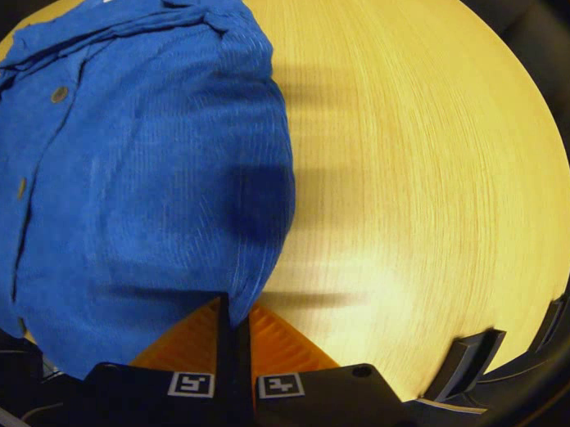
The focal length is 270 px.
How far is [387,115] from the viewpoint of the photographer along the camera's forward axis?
0.167 meters

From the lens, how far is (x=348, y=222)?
0.502 ft

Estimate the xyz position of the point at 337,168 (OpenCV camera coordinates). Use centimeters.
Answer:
(3.3, -3.1, 15.9)

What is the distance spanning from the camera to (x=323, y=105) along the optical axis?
0.167 m

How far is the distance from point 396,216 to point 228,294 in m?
0.112

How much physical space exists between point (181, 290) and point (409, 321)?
0.143m

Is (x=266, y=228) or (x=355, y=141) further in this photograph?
(x=355, y=141)

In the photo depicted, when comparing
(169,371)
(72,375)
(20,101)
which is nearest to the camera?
(169,371)

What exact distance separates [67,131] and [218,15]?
0.173 metres

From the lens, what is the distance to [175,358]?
79 mm

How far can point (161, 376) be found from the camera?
0.062 m

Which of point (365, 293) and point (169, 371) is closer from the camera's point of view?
point (169, 371)

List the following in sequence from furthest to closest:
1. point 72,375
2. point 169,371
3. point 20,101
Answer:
1. point 20,101
2. point 72,375
3. point 169,371

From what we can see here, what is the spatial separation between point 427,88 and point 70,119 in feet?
0.981

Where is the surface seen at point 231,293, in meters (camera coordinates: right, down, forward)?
(-0.026, 0.048, 0.130)

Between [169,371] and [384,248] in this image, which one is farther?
[384,248]

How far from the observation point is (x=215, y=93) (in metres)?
0.147

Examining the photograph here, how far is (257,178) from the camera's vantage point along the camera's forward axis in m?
0.140

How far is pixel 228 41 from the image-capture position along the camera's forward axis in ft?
0.490

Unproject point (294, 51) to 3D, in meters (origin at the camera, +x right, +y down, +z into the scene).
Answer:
(0.016, -0.148, 0.177)

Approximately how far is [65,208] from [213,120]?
0.124 m

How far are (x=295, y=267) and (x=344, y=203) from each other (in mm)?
52

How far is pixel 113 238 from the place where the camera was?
0.130 metres
